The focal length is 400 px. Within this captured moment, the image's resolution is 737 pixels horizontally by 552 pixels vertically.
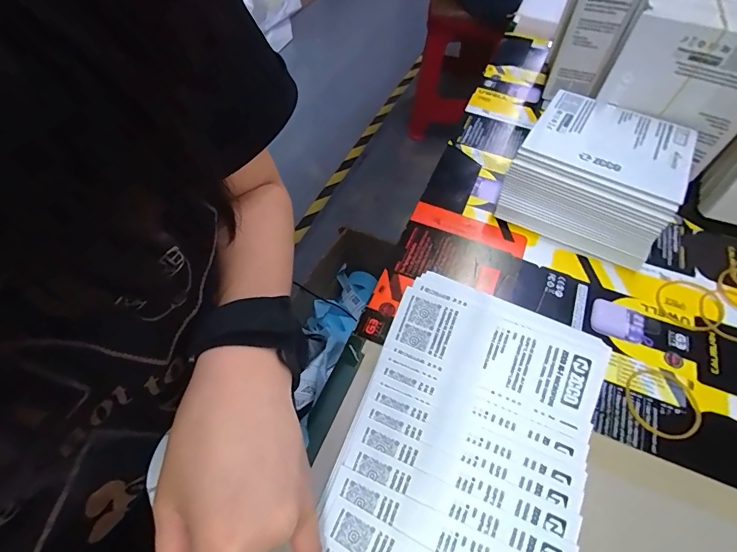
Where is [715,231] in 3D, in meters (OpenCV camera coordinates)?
(0.307, -0.039, 0.353)

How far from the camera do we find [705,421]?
256 millimetres

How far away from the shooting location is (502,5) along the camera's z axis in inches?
48.02

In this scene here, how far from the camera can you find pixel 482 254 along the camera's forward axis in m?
0.335

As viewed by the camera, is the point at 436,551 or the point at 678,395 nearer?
the point at 436,551

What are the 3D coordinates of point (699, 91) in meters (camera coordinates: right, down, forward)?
(0.279, -0.156, 0.335)

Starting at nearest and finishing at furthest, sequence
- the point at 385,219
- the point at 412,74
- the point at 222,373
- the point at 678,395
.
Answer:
the point at 222,373 → the point at 678,395 → the point at 385,219 → the point at 412,74

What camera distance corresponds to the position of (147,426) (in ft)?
0.754

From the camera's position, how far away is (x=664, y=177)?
302mm

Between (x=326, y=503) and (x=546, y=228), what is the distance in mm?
268

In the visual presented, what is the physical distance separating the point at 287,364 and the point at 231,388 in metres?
0.034

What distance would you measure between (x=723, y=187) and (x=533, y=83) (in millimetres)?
245

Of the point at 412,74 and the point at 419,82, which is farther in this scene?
the point at 412,74

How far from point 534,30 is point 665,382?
1.661 ft

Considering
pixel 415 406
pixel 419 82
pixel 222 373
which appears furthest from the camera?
pixel 419 82

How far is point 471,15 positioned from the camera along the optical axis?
129.0 cm

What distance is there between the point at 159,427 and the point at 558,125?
381mm

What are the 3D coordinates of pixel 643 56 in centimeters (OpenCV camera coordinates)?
(23.5, -18.8, 34.0)

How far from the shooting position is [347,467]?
215 mm

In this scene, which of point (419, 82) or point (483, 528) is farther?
point (419, 82)

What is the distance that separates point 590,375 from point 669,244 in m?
0.189

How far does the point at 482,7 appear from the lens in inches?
49.71

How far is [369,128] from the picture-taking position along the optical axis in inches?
68.16
